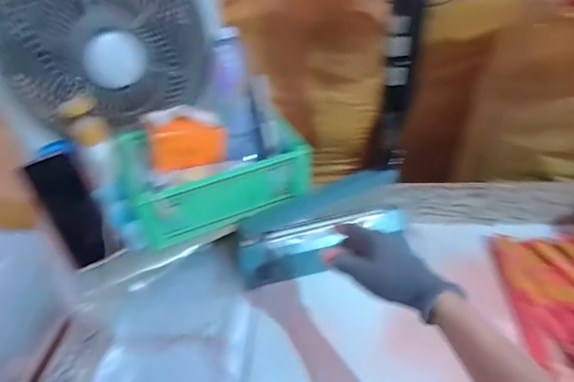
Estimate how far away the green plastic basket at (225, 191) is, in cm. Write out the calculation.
Edges: (119, 184), (312, 169)
True span ≈ 32.6 cm
Span in the image = √((312 - 119)² + (184 - 169)²) = 194 px
Focal length ≈ 380 px
Depth = focal length · true span / span in the image = 380 · 32.6 / 194 = 63.9 cm
